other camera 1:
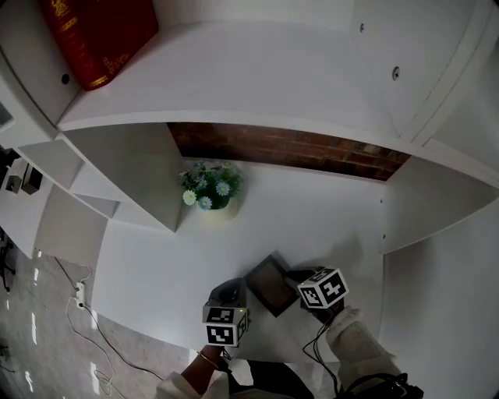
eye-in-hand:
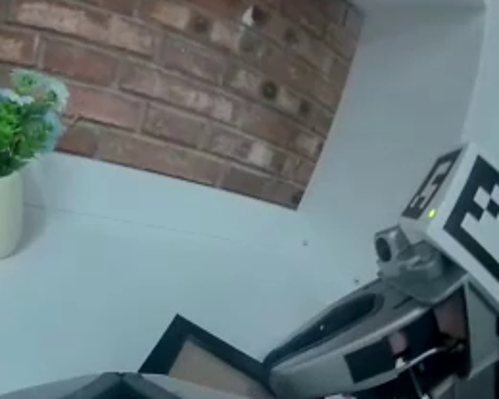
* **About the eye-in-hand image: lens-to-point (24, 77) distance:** 22.1 cm
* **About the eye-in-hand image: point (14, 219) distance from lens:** 19.9 cm
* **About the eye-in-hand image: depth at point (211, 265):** 37.5 cm
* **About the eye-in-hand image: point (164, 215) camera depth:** 43.8 cm
